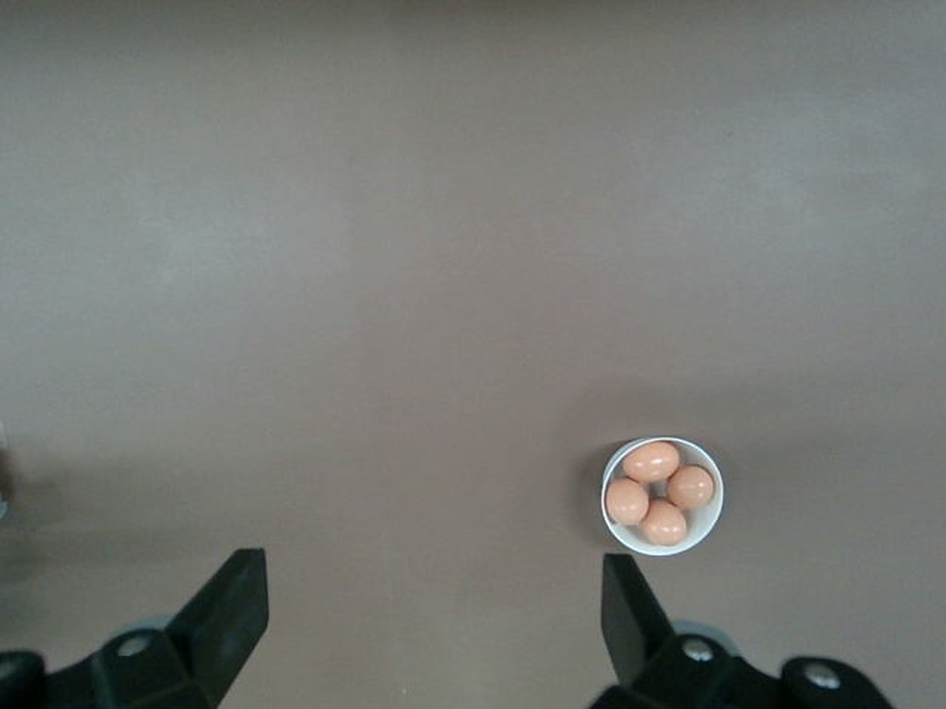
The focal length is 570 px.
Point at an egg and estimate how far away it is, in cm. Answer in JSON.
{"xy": [648, 464], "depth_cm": 53.7}
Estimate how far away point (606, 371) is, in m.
0.575
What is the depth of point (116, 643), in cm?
10.4
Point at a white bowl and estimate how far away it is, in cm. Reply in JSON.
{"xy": [701, 520], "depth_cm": 55.6}
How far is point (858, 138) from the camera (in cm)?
55.1
